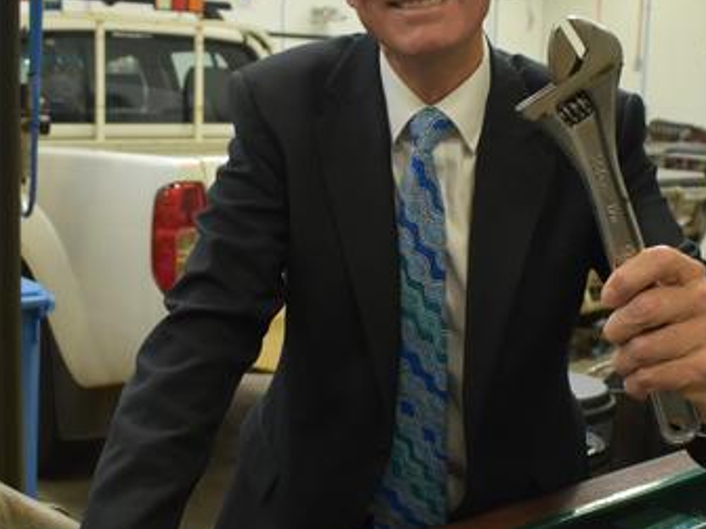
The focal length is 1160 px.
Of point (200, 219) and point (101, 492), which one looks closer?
point (101, 492)

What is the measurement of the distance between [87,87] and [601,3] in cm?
1389

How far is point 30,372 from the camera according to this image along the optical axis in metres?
3.65

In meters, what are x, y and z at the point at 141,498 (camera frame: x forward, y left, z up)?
(1.37, 0.25, -0.28)

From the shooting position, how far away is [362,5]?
1.61 metres

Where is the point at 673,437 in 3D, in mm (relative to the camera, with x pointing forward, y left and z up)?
(1353, -367, -199)

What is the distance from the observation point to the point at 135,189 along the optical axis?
3958 millimetres

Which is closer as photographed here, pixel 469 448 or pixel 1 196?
pixel 469 448

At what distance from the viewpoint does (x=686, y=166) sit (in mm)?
11931

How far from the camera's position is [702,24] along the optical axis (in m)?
16.4

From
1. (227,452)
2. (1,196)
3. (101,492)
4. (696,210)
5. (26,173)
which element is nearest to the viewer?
(101,492)

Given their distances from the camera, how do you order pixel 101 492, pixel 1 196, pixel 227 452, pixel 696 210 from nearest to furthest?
pixel 101 492
pixel 1 196
pixel 227 452
pixel 696 210

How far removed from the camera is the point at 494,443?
1.74m

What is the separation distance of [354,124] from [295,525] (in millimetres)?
619

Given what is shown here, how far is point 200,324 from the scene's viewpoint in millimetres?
1565

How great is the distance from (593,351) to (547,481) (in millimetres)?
4108

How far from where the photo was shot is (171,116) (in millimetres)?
5501

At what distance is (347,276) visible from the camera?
5.42ft

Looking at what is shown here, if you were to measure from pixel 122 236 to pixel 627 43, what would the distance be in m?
14.3

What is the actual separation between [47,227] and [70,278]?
22 centimetres

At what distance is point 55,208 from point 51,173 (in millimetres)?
133

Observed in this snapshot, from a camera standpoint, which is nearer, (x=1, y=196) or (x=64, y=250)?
(x=1, y=196)

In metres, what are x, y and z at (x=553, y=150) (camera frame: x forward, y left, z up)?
(1.68, -0.29, 0.16)
